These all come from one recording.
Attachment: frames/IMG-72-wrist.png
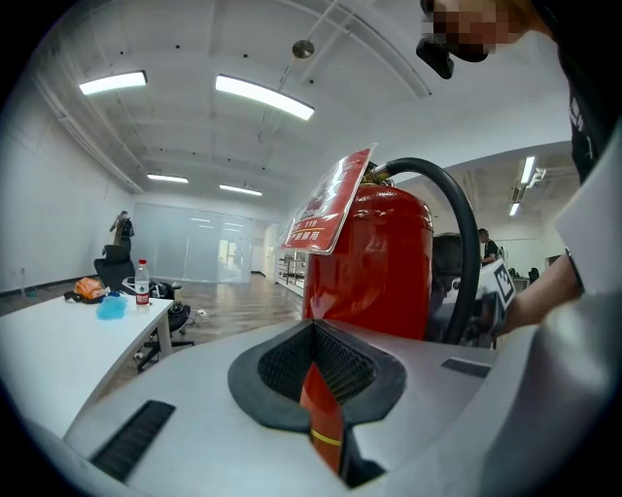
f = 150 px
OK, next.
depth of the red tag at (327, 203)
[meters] 0.11
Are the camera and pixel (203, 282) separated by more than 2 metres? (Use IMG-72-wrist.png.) yep
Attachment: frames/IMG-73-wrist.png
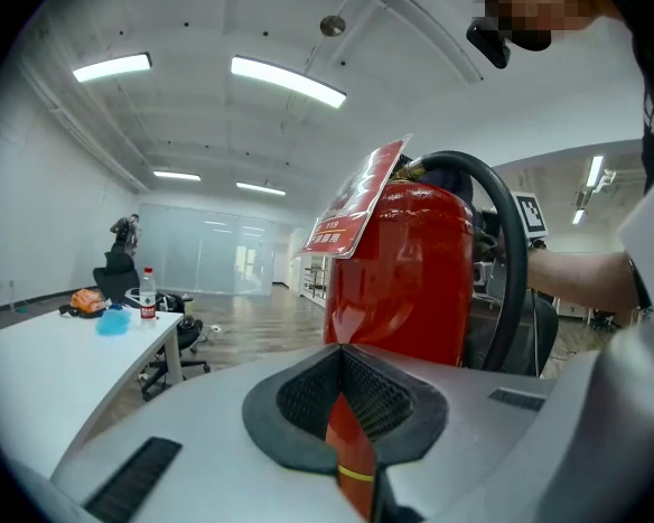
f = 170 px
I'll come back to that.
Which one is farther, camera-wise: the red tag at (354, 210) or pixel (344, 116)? pixel (344, 116)
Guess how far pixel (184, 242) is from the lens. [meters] 4.16
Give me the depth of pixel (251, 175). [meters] 4.62
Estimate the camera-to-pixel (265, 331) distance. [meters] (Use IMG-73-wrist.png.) 2.49
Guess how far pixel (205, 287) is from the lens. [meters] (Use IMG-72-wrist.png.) 3.59
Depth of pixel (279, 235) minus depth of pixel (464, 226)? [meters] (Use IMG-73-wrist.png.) 5.99
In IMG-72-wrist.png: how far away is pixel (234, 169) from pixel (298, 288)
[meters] 4.27
